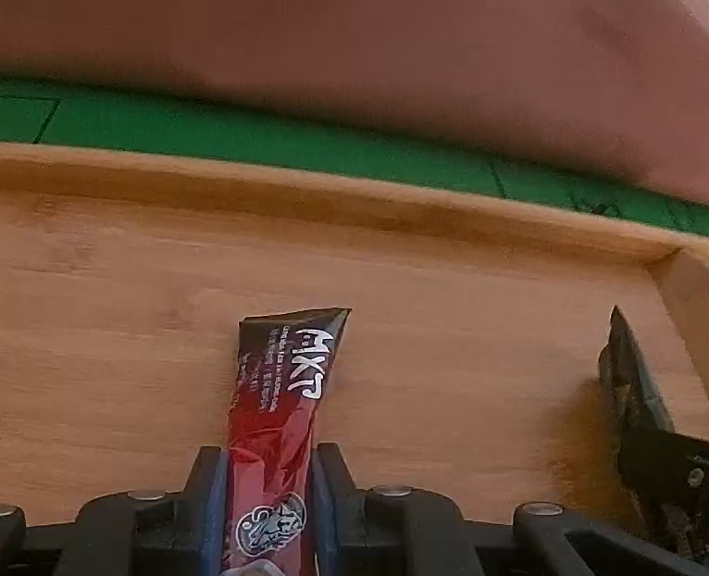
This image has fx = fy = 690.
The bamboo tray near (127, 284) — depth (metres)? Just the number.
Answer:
0.228
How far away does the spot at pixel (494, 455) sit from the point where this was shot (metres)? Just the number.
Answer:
0.214
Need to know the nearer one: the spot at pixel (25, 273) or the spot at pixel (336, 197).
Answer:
spot at pixel (25, 273)
